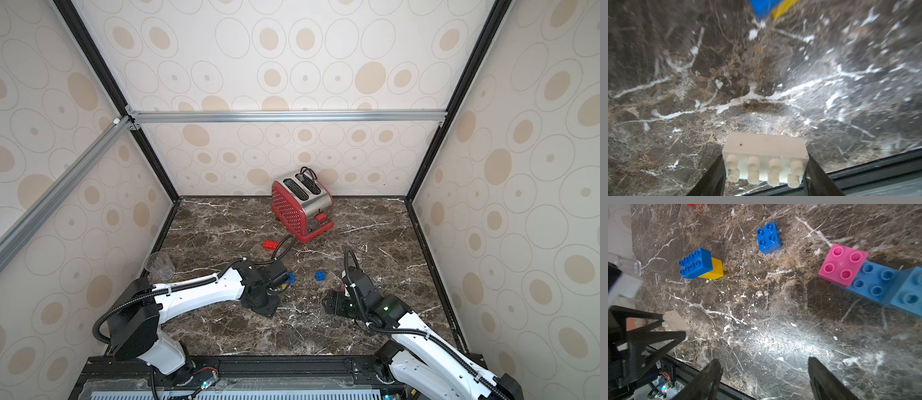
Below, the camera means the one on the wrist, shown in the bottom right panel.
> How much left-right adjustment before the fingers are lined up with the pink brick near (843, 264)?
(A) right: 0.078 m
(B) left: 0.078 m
A
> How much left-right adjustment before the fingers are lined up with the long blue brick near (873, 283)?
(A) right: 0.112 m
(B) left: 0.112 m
A
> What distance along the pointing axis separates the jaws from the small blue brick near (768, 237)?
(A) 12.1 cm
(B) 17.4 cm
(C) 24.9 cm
A
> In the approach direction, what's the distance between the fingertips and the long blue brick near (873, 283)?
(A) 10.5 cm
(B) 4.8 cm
B
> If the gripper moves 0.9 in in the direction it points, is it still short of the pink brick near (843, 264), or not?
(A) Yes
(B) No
A
